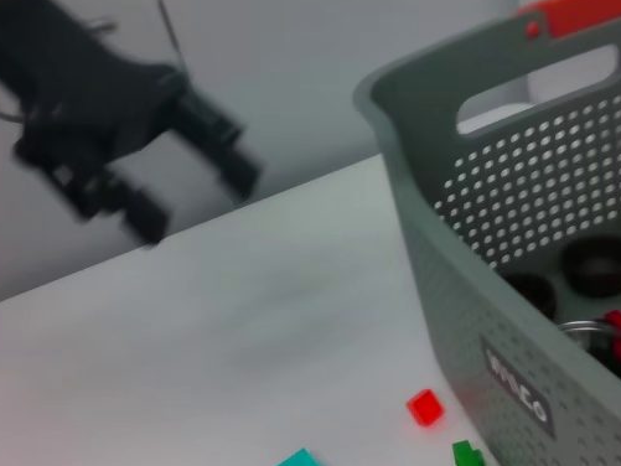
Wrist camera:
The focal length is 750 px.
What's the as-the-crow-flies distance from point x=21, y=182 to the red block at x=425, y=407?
approx. 0.456 m

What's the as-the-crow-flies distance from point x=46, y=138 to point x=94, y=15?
approx. 0.324 m

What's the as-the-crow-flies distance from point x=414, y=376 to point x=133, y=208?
approx. 0.221 m

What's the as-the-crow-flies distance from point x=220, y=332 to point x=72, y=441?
approx. 0.130 m

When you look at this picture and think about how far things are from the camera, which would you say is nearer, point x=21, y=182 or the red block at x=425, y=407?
the red block at x=425, y=407

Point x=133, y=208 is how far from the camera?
approx. 0.380 m

